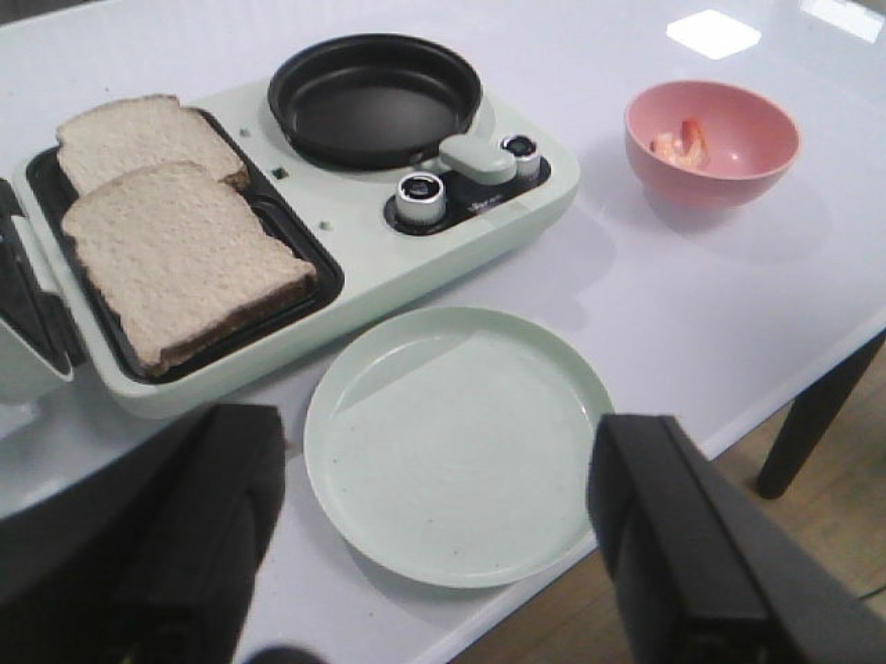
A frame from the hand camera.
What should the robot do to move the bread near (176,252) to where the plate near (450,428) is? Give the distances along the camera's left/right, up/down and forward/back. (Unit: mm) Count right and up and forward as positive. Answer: +163, -107, +8
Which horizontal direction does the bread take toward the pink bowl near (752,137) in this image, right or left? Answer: right
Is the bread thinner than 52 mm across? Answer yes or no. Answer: no
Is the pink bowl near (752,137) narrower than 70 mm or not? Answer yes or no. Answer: no
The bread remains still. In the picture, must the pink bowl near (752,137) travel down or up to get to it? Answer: down
